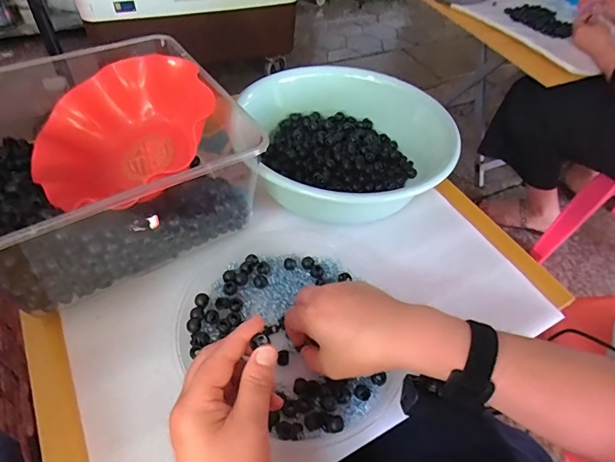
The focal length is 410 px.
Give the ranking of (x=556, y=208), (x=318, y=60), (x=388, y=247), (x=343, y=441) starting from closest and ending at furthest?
(x=343, y=441), (x=388, y=247), (x=556, y=208), (x=318, y=60)

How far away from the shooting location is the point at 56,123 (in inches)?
21.09

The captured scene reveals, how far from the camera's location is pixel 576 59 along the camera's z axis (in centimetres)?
105.0

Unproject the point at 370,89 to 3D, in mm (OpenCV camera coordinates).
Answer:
(98, -218, 642)

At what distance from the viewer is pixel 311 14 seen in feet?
8.44

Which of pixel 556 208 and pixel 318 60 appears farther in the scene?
pixel 318 60

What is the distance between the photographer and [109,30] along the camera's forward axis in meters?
1.32

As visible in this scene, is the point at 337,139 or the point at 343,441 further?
the point at 337,139

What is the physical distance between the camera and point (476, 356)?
334 millimetres

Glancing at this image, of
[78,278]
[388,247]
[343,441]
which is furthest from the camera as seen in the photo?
[388,247]

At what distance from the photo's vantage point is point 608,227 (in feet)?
4.78

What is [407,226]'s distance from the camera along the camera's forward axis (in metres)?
0.59

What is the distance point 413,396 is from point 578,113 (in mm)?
903

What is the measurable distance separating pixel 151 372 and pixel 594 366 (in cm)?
38.5

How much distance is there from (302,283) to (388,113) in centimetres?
33.0

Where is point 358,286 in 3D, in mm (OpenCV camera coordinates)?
(48, 52, 390)

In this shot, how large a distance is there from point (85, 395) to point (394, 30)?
8.455 ft

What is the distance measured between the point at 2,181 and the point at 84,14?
109.6cm

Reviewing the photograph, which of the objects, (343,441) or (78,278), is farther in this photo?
(78,278)

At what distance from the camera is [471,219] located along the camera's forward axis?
604mm

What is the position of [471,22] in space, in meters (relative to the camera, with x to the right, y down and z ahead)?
(0.443, -0.564, 1.125)

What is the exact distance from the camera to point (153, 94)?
553mm

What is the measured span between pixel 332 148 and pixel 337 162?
38mm
